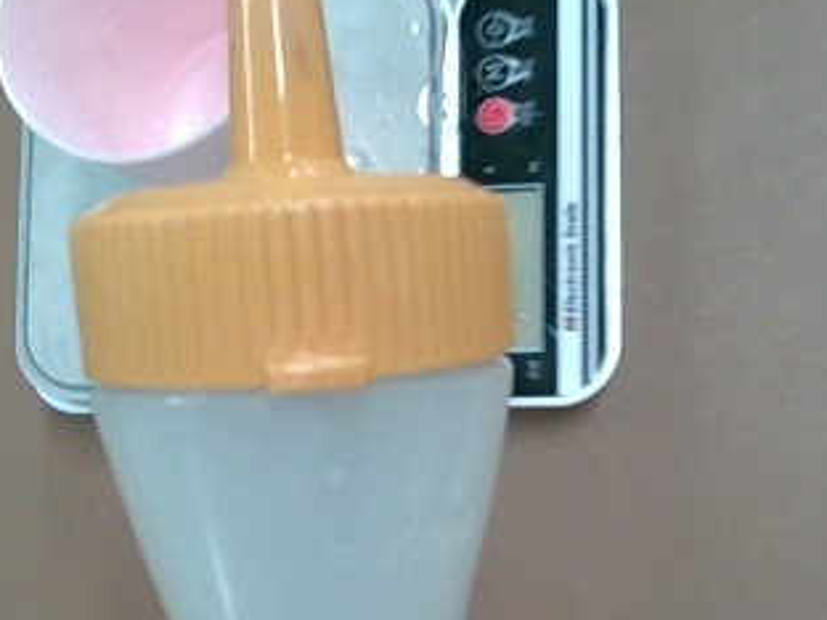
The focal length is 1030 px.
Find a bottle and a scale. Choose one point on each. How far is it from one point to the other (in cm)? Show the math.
Bottle: pixel (298, 319), depth ≈ 9.9 cm
Scale: pixel (475, 70), depth ≈ 33.5 cm
Difference in the image plane ≈ 11.7 cm
Depth difference = 33.5 - 9.9 = 23.6 cm
Straight-line distance = sqrt(difference in the image plane^2 + depth difference^2) = sqrt(11.7^2 + 23.6^2) = 26.3 cm
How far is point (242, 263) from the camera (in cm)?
9.8
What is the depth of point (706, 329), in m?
0.337
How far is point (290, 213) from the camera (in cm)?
9.8
